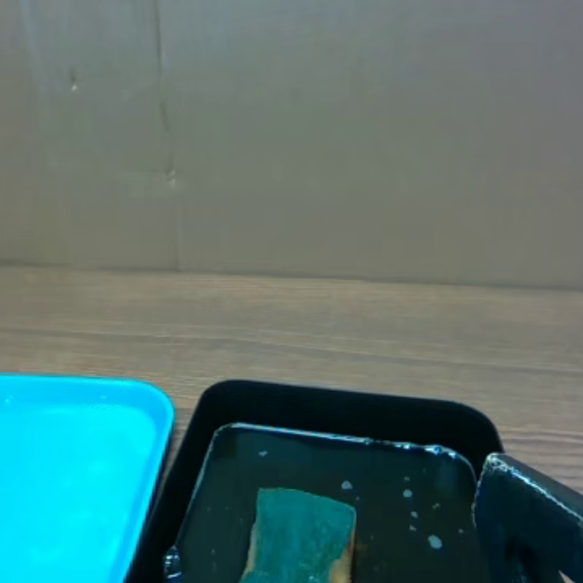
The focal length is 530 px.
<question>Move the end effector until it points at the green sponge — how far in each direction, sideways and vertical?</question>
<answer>3.9 centimetres right and 15.3 centimetres down, then it's aligned.</answer>
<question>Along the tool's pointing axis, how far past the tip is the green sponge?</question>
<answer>Still 11.4 centimetres.</answer>
